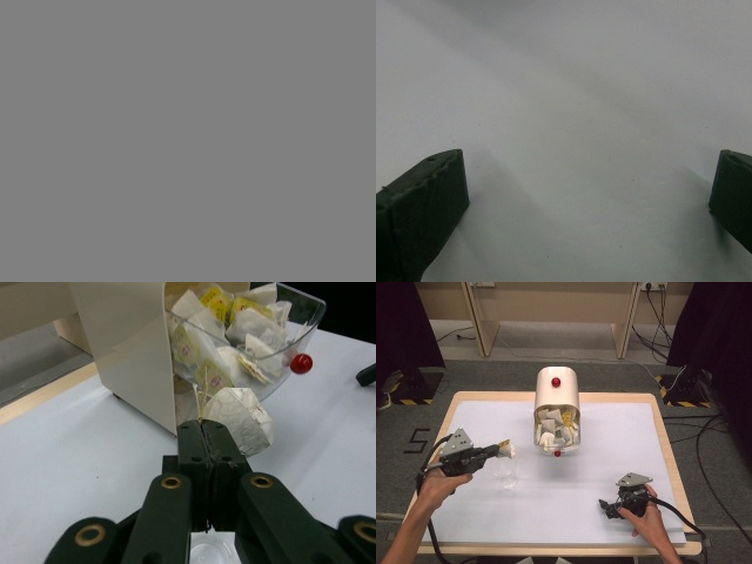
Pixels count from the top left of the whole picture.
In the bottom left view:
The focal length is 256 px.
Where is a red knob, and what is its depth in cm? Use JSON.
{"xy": [301, 363], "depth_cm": 20.8}
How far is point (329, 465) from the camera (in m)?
0.281
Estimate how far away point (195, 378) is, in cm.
22.6
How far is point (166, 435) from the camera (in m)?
0.327
